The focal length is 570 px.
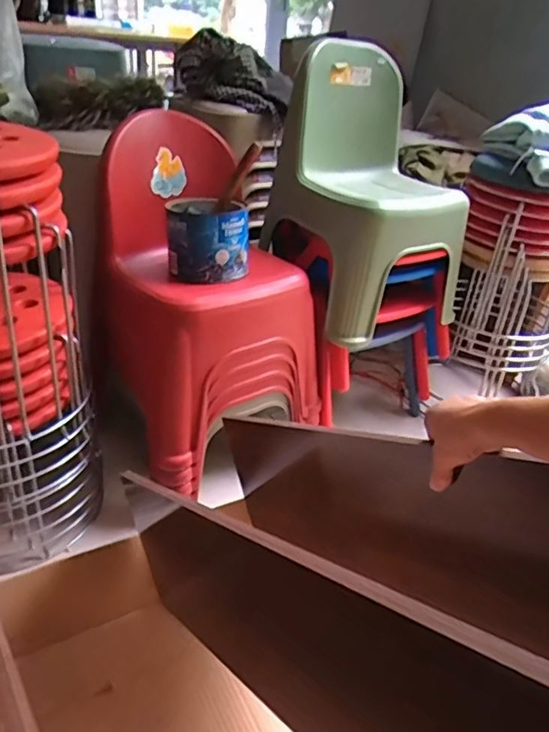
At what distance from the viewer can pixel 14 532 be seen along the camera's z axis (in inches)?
39.37

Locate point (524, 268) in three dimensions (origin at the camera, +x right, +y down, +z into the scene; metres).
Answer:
(0.567, -0.222, 1.286)

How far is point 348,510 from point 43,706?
22.93 inches

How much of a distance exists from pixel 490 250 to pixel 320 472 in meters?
0.684

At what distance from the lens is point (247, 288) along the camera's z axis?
104.9cm

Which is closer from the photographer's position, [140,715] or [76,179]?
[140,715]

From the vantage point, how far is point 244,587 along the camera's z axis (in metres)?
0.716

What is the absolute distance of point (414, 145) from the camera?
155.9 centimetres

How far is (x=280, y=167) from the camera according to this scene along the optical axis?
49.25 inches

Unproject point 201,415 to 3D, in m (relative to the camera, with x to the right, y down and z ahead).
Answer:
(-0.137, 0.092, 1.062)

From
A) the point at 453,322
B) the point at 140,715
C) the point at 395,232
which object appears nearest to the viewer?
the point at 140,715

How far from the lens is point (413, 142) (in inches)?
61.61

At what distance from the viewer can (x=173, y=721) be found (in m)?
0.836

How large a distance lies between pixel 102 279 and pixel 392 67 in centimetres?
76.7

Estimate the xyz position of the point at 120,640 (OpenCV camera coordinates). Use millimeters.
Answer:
(-242, 431, 891)

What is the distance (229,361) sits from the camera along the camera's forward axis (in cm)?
105.5

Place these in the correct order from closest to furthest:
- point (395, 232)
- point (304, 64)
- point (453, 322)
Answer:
point (395, 232) → point (304, 64) → point (453, 322)

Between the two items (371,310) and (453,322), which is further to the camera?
(453,322)

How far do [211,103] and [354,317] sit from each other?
0.661m

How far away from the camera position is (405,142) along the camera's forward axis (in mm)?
1595

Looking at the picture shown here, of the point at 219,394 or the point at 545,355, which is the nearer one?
the point at 219,394

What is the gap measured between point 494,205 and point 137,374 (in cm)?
87.5

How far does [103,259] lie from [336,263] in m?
0.479
